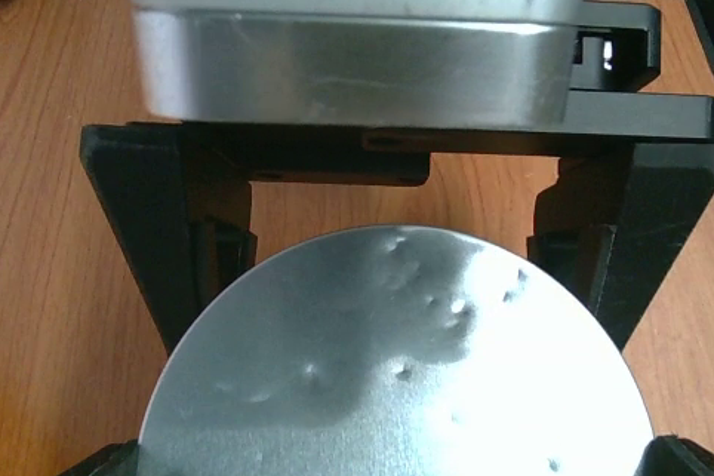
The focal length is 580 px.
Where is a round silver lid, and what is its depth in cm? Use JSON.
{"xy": [397, 432], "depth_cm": 9.3}
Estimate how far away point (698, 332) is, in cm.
19.7
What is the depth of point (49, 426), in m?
0.200
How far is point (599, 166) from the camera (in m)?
0.118
